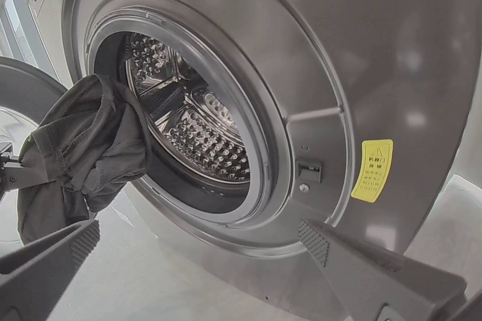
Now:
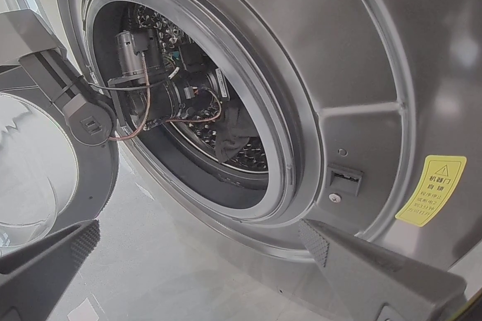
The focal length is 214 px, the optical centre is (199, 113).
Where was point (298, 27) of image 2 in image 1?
[267, 57]
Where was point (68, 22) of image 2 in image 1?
[68, 43]
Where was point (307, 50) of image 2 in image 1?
[274, 72]
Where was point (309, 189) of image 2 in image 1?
[284, 182]
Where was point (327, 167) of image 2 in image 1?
[295, 161]
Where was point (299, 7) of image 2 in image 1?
[268, 43]
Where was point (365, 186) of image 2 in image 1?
[325, 174]
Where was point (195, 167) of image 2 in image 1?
[181, 181]
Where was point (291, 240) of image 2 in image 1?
[274, 241]
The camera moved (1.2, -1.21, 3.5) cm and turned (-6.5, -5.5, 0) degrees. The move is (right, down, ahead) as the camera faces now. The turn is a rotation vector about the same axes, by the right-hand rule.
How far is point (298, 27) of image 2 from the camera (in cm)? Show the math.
Same point in image 1: (267, 57)
Lens distortion: too large to triangulate
Estimated depth ≈ 8.3 cm
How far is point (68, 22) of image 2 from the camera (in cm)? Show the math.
Same point in image 1: (68, 43)
Lens distortion: too large to triangulate
Estimated depth ≈ 28.1 cm
